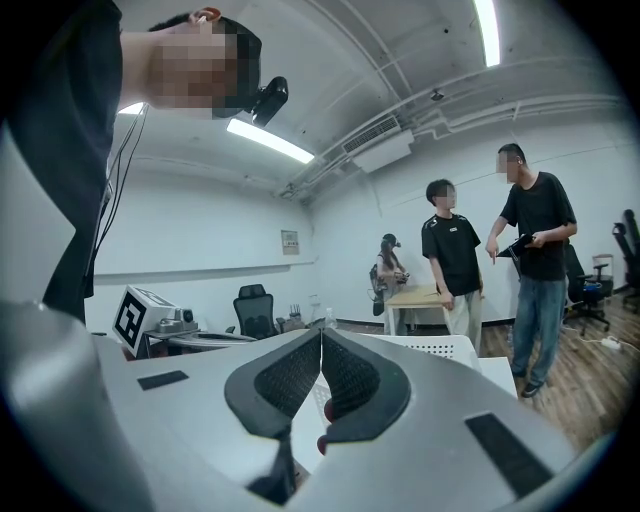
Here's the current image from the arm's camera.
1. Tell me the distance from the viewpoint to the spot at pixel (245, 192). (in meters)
Roughly 2.79 m from the viewpoint.
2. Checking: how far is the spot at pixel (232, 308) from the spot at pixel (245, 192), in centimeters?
225 cm
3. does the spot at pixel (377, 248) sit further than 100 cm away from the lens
Yes.
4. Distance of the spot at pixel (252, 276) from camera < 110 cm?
No.
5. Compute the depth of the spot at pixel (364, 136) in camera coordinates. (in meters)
Its depth is about 1.80 m.
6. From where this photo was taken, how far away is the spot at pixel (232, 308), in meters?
I'd say 2.34 m.
